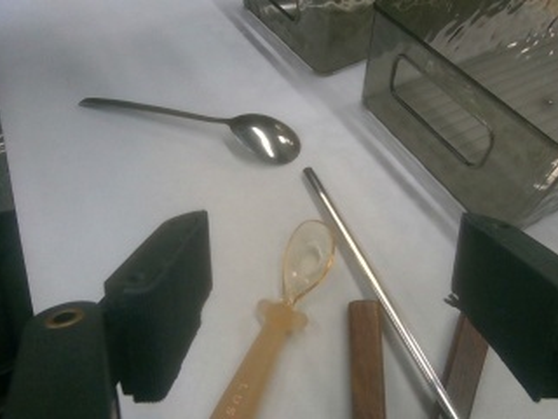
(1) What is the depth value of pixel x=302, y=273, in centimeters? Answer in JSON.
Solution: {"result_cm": 20.9}
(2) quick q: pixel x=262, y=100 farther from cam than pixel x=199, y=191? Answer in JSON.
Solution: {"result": true}
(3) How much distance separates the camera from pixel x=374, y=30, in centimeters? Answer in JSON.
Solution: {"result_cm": 24.4}
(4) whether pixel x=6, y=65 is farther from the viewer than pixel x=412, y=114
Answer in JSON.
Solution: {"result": true}
